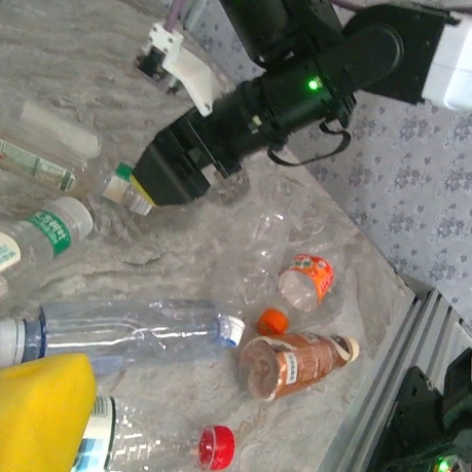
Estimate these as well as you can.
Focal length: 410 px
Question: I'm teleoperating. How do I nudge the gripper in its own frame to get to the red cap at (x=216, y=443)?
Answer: left by 2.3 in; down by 8.5 in; forward by 5.4 in

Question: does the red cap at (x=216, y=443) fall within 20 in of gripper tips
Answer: yes

